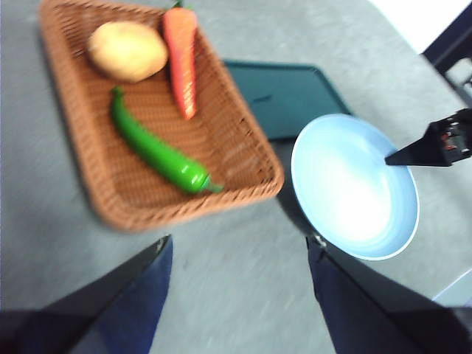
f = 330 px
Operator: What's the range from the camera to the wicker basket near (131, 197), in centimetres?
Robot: 33.2 cm.
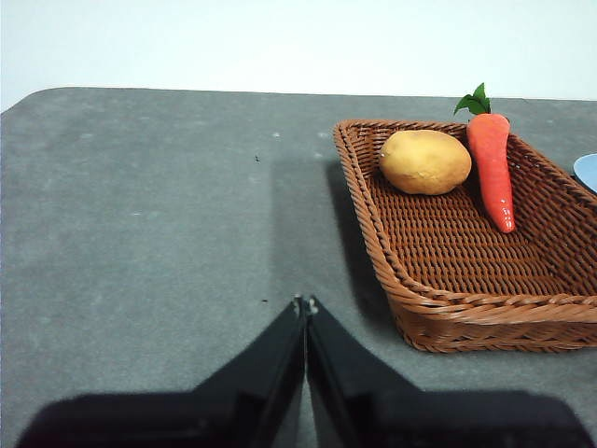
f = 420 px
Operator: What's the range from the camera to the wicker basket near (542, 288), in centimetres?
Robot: 31.8 cm.
